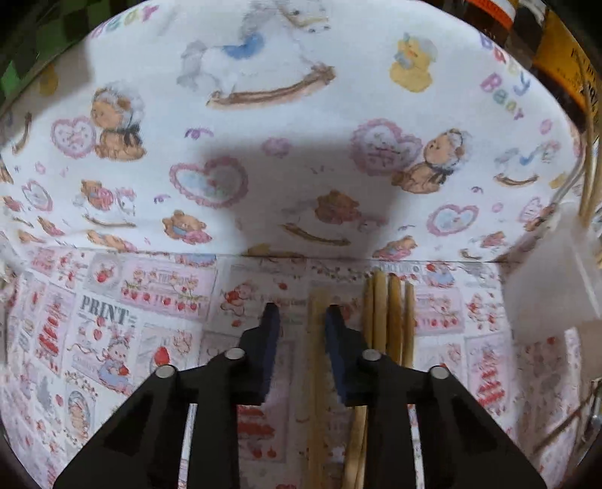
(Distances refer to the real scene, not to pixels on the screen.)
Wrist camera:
Between pixel (357, 395) and pixel (403, 254), the distance is 4.3 in.
Of pixel (183, 360) and pixel (200, 145), the camera is farther from pixel (183, 360).
From the lens, pixel (272, 413) is about 4.0 in away.
